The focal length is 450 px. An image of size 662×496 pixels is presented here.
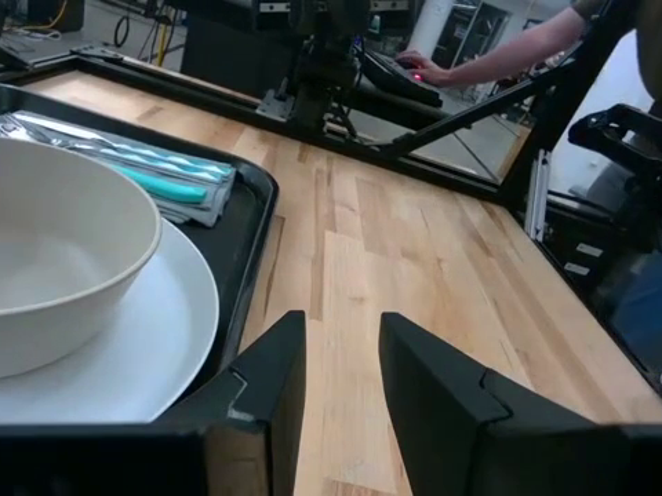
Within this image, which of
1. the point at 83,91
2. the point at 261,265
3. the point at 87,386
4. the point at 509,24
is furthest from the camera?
the point at 509,24

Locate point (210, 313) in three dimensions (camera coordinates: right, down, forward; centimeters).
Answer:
(-7.1, 3.8, 25.7)

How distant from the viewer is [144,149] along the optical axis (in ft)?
1.501

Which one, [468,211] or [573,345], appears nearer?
[573,345]

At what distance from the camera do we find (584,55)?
72.6 centimetres

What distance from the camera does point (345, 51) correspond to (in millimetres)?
667

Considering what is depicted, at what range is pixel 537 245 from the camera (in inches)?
26.28

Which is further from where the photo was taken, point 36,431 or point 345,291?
point 345,291

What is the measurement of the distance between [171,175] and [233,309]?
0.594ft

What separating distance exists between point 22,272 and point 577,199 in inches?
34.62

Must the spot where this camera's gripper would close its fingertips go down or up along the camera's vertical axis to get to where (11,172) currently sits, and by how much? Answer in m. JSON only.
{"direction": "up", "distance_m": 0.069}

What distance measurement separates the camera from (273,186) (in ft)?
1.553

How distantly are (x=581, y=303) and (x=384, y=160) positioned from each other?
375 mm

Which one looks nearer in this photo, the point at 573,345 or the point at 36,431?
the point at 36,431

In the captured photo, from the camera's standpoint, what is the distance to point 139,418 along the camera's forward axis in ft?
0.648

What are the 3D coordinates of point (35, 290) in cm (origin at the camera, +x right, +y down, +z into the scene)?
(-17.6, 2.5, 25.2)

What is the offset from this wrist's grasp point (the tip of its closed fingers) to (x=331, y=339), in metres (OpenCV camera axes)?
(-0.003, 0.048, 0.223)

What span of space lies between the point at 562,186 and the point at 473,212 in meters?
0.248

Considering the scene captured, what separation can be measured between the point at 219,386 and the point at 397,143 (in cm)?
76.5

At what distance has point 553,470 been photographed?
1.80 inches

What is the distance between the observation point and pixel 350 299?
394 mm

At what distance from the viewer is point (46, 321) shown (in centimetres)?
18.2

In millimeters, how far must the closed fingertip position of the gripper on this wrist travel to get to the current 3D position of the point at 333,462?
160

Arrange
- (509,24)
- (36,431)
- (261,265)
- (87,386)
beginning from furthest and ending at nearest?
(509,24)
(261,265)
(87,386)
(36,431)

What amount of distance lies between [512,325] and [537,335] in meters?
0.026

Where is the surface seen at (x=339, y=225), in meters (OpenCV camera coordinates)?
(0.009, -0.026, 0.515)

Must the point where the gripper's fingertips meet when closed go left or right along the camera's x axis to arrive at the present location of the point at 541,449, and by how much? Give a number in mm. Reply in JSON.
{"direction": "right", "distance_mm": 19}
